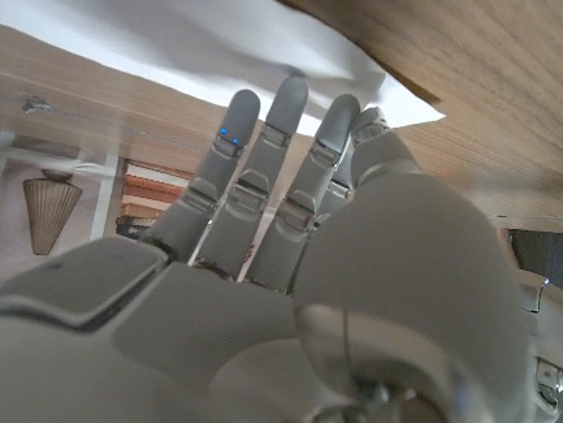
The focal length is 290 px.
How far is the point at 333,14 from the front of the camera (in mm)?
97

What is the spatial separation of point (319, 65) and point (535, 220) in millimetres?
538

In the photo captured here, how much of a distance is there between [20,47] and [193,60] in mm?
101

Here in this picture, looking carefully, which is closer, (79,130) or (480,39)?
(480,39)

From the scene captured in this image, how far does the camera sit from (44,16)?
0.129 m

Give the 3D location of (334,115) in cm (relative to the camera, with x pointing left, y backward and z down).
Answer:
(-2.3, -12.2, -3.8)

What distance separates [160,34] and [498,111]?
0.528 feet

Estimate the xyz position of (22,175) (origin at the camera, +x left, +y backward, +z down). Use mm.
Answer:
(426, -497, -55)

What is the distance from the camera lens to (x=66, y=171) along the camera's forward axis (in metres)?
0.522

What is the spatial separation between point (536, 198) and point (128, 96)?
407mm

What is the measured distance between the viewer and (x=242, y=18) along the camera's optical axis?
10.7cm

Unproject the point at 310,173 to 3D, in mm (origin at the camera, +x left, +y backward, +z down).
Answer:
(-12, -120, -14)

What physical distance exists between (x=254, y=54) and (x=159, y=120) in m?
0.161

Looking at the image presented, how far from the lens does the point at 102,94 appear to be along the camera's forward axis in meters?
0.215

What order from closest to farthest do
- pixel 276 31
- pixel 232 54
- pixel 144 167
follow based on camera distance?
pixel 276 31 < pixel 232 54 < pixel 144 167

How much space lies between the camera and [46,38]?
0.485 feet

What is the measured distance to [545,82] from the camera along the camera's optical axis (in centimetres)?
11.0

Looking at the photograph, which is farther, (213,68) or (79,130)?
(79,130)

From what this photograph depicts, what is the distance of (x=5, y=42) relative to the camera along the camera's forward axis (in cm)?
16.1

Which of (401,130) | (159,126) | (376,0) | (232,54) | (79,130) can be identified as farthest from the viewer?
(79,130)

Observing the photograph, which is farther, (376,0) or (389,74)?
(389,74)

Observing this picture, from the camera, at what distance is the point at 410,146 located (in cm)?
21.1
